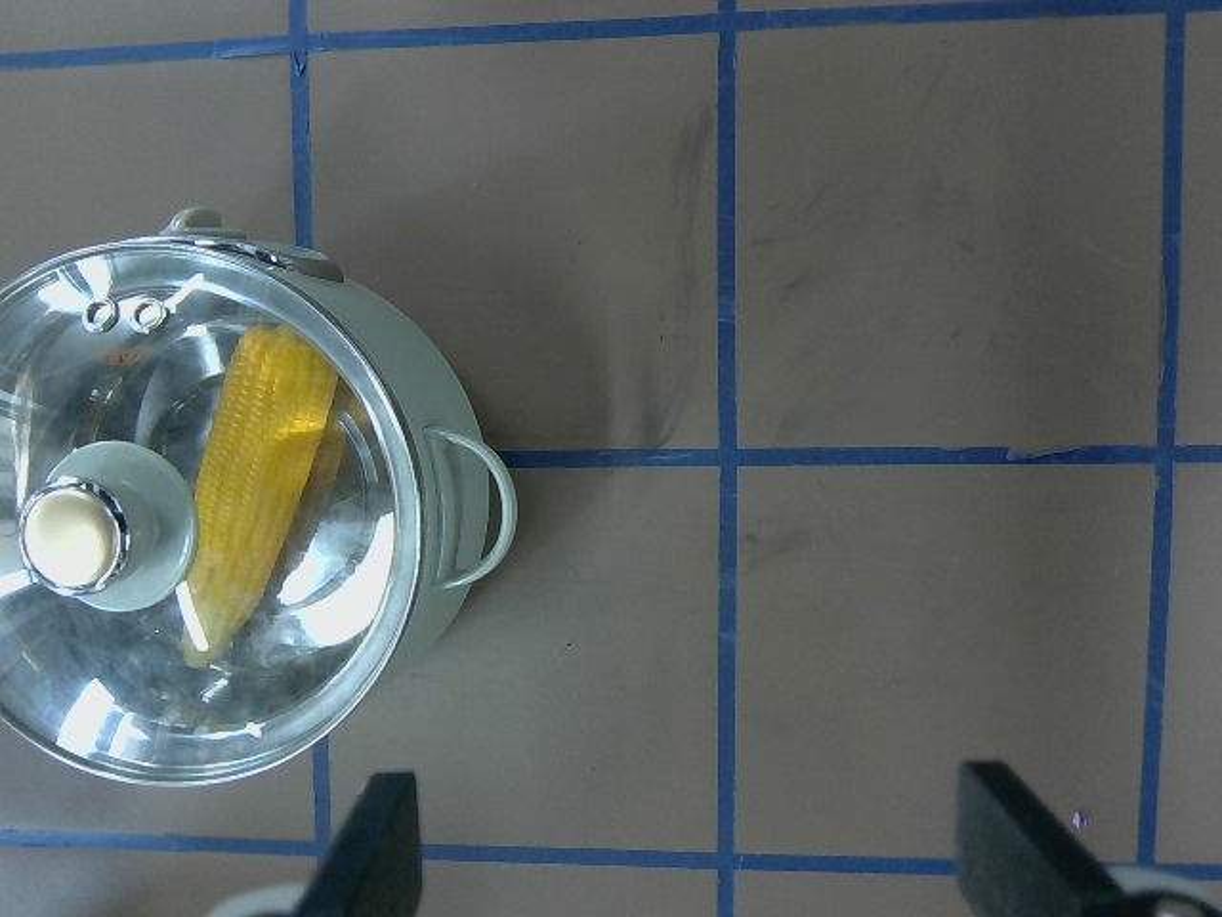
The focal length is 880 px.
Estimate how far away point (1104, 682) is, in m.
0.492
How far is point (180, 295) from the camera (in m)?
0.400
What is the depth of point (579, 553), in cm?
51.0
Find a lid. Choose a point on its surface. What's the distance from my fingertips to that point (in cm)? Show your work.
Where the fingertips would meet: at (682, 784), depth ≈ 16.0 cm
Lid: at (188, 635), depth ≈ 42.8 cm
Forward = object depth − fingertip depth = 42.8 − 16.0 = 26.8 cm
Right of the fingertips ≈ -22.2 cm
Down from the fingertips ≈ 2.9 cm
Straight-line distance = √(forward² + right² + down²) = √(26.8² + (-22.2)² + 2.9²) = 34.9 cm
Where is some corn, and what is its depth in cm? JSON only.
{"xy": [270, 421], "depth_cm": 42.2}
